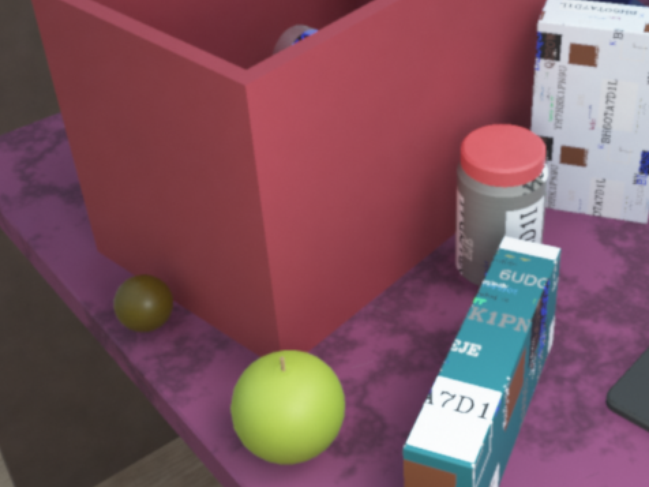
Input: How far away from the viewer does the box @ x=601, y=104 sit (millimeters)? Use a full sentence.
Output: The z-distance from the camera to the box @ x=601, y=104 is 741 millimetres.
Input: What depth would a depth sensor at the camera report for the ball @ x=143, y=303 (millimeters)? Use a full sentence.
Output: The scene depth at the ball @ x=143, y=303 is 713 millimetres.
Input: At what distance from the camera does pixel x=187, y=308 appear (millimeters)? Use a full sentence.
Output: The range from the camera to pixel x=187, y=308 is 753 millimetres.
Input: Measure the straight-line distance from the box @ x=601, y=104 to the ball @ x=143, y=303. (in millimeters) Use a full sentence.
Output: The real-world distance between the box @ x=601, y=104 and the ball @ x=143, y=303 is approximately 352 millimetres.
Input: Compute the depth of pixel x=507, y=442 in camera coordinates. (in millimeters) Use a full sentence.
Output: The z-distance from the camera to pixel x=507, y=442 is 610 millimetres.
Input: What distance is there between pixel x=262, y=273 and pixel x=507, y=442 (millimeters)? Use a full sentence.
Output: In the real scene, pixel x=262, y=273 and pixel x=507, y=442 are separated by 181 millimetres, point to point.
